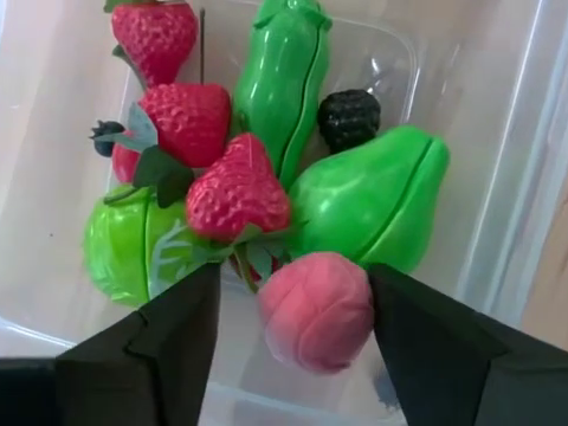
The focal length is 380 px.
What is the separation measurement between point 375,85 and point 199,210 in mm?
93

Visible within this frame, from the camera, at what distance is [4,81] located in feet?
0.56

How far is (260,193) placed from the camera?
0.11 meters

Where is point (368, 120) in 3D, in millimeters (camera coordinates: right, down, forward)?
(30, -33, 140)

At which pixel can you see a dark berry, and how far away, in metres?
[346, 116], 0.140 metres

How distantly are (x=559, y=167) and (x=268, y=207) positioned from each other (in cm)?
12.3

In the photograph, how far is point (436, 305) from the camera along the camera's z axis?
7.9 centimetres

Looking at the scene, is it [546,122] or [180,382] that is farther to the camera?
[546,122]

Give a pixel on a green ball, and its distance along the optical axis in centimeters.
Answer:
[128,247], 12.1 centimeters

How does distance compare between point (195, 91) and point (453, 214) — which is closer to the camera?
point (195, 91)

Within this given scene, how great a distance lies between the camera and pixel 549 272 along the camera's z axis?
16.0 centimetres

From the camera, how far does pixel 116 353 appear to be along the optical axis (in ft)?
0.19

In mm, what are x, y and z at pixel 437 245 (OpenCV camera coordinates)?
(63, 14, 162)

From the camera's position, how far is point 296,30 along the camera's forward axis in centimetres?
13.2

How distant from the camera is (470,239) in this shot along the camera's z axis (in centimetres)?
16.1

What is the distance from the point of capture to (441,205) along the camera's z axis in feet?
0.53

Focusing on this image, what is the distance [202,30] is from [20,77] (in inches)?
3.48

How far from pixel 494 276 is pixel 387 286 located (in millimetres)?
92

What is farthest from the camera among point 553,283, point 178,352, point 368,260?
point 553,283
